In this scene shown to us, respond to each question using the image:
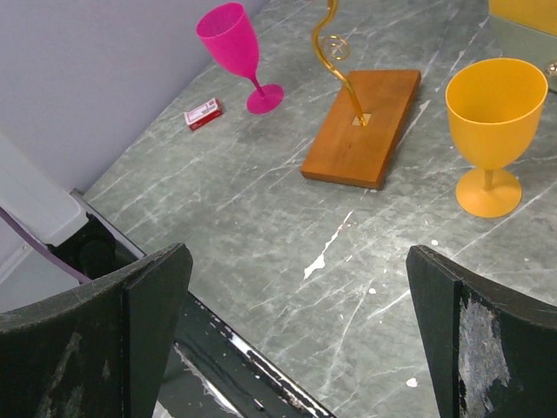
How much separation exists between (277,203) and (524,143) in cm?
33.1

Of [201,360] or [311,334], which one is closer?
[311,334]

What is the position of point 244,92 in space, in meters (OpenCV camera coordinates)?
(-0.065, -0.224, 0.736)

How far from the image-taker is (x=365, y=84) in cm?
59.0

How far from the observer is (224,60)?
0.593m

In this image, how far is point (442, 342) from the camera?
0.107 meters

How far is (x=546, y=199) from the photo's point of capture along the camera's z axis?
40.8 centimetres

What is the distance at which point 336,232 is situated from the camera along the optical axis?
0.497 m

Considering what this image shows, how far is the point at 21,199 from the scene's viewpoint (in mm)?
413

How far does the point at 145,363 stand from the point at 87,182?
75.8 cm

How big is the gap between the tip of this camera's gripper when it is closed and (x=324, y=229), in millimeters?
362

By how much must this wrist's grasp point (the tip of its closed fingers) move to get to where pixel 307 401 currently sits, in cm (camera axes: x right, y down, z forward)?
(2.4, 19.0, 25.5)

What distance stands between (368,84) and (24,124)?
23.08 inches

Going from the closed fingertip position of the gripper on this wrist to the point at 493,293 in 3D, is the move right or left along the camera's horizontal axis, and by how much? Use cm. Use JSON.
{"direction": "right", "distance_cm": 4.5}

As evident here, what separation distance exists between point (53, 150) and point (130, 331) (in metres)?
0.732

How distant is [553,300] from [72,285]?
26.83 inches

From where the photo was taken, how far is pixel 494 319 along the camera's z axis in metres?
0.076

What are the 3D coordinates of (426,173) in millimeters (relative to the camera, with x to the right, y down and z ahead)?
(198, -47, 488)

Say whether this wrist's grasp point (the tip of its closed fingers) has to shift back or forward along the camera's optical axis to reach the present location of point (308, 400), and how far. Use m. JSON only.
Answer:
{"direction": "forward", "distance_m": 0.256}

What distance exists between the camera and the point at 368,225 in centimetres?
48.3

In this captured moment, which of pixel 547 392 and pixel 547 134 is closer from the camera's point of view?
pixel 547 392

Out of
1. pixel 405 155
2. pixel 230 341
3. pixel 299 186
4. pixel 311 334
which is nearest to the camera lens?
pixel 311 334

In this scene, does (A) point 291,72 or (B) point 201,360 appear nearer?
(B) point 201,360

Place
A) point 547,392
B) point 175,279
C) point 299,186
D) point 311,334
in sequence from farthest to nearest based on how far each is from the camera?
1. point 299,186
2. point 311,334
3. point 175,279
4. point 547,392

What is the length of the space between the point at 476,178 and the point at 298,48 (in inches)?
17.95

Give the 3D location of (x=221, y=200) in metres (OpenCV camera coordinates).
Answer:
(-0.089, -0.013, 0.609)

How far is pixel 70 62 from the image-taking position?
684 mm
